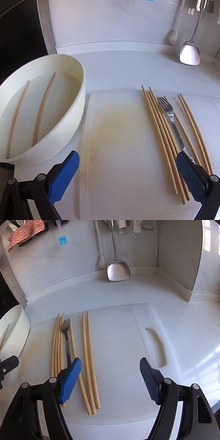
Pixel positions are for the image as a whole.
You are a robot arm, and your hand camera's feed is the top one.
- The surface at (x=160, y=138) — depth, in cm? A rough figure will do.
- It's 20 centimeters away.
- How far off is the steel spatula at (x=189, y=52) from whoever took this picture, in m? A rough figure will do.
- It's 0.34 meters away.
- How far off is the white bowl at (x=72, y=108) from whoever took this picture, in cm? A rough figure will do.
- About 17 centimeters.
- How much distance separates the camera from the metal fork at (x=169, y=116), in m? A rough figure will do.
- Close to 0.22 meters.
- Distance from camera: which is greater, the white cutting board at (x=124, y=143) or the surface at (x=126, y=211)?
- The white cutting board at (x=124, y=143) is deeper.
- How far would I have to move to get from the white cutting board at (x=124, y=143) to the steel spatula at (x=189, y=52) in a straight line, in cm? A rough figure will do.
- That's roughly 40 centimeters.
